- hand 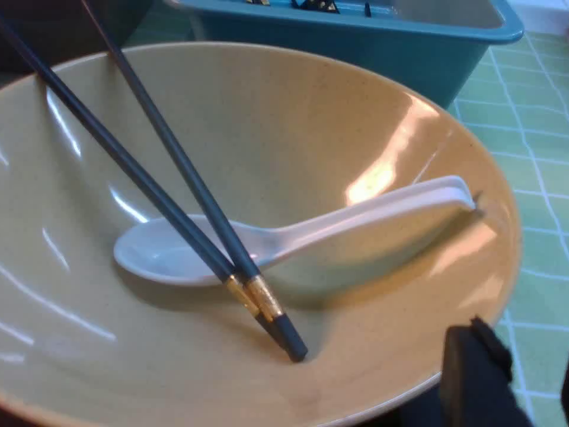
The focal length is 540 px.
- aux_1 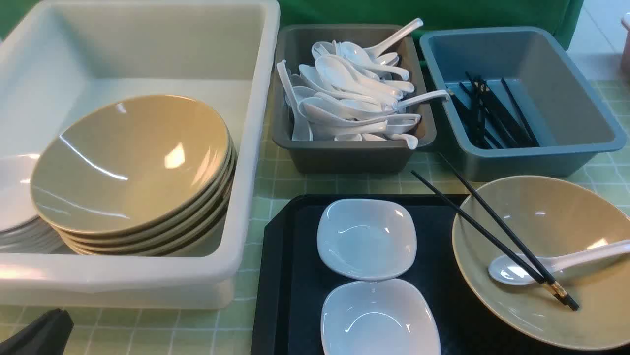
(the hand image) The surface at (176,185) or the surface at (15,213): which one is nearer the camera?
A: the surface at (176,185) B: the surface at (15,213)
B
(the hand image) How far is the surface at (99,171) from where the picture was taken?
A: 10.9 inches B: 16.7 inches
A
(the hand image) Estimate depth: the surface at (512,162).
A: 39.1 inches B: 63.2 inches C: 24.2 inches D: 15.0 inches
D
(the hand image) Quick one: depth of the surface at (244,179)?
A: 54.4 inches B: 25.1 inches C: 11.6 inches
C
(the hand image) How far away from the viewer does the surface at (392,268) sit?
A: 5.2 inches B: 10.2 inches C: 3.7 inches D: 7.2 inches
B
